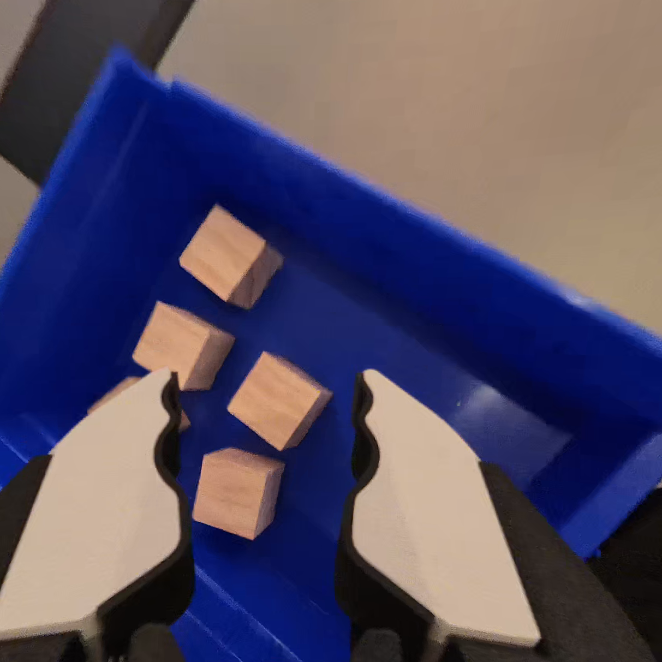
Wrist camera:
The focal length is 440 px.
Question: Which is further off, the surface at (x=416, y=266) or the surface at (x=73, y=334)? Reply in plain English.
Answer: I think the surface at (x=73, y=334).

Question: Pick the nearer of the surface at (x=137, y=315) and the surface at (x=220, y=144). Reply in plain English.
Answer: The surface at (x=220, y=144) is nearer.

Question: How far is the surface at (x=537, y=329) away from the surface at (x=416, y=266)? Reply in plain English.
Answer: It's about 0.056m.

Question: Which has the larger depth value, the surface at (x=537, y=329) or the surface at (x=446, y=156)? Reply in plain English.
Answer: the surface at (x=446, y=156)

Question: distance from camera to the surface at (x=255, y=91)? Reply in plain English.
Answer: The surface at (x=255, y=91) sits about 0.307m away.

